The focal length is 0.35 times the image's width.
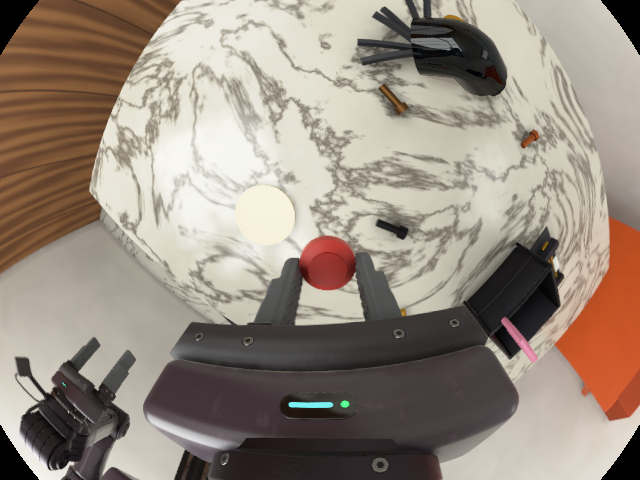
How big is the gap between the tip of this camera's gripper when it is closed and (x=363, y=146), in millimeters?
192

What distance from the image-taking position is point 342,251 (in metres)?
0.146

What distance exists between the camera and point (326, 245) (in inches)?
5.74

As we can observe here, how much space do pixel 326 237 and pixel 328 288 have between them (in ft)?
0.123

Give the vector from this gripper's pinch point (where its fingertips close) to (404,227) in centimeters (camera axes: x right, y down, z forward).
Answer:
(11.5, -3.8, 14.0)

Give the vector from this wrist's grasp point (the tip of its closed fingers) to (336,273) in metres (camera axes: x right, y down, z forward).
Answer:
(0.005, 0.003, -0.014)

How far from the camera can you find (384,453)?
0.091 ft

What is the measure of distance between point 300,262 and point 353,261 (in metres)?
0.036

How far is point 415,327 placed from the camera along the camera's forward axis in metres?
0.066

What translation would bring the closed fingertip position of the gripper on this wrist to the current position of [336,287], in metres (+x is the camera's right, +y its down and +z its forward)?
(0.006, 0.014, -0.005)

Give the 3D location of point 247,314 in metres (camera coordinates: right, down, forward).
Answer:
(-0.136, 0.139, 0.386)

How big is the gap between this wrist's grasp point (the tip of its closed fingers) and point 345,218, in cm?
16.3

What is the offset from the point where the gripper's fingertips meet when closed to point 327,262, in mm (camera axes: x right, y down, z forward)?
(-1, -5, -17)

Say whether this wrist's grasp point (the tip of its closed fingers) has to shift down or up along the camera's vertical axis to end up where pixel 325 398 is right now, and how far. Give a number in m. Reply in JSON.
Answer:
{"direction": "down", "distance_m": 0.019}

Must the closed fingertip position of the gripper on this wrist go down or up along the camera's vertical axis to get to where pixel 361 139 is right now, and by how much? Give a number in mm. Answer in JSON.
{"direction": "up", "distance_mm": 154}

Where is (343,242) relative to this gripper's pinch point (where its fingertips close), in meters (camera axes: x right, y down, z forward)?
(0.010, -0.018, -0.013)

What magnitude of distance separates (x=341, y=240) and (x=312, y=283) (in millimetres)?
37

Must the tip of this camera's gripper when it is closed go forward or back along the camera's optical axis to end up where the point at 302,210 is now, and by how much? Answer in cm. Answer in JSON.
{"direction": "forward", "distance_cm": 15.0}

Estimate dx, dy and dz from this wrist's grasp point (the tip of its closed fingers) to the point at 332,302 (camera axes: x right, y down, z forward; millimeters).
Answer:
(15, 86, 205)

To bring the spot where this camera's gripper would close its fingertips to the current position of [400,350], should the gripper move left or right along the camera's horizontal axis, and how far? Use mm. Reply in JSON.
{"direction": "right", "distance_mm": 18}
